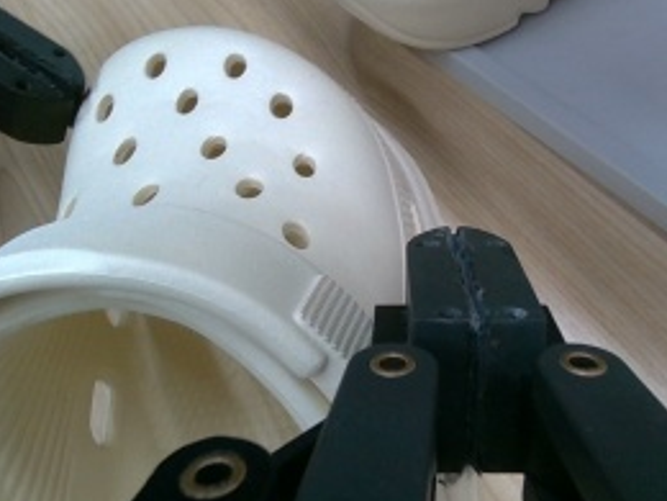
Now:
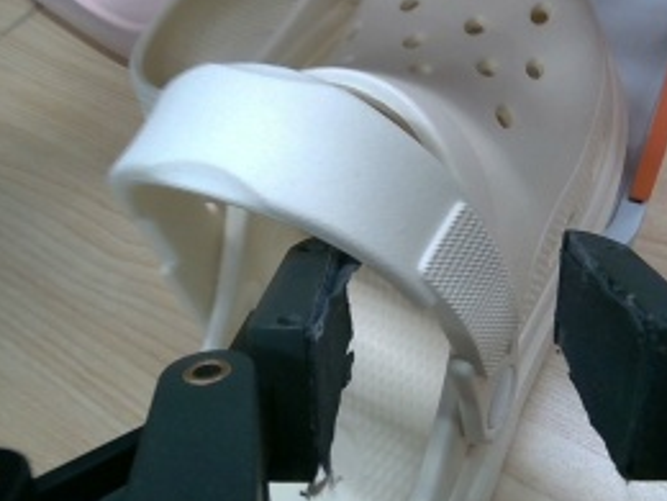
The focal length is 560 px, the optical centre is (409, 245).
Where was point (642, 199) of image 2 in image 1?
out of view
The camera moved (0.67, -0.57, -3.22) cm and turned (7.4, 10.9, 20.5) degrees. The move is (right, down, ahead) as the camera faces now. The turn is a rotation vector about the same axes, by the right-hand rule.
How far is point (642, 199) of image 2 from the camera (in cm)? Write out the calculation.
In image 1: out of view, so can't triangulate
Depth by eye ≈ 20.8 cm
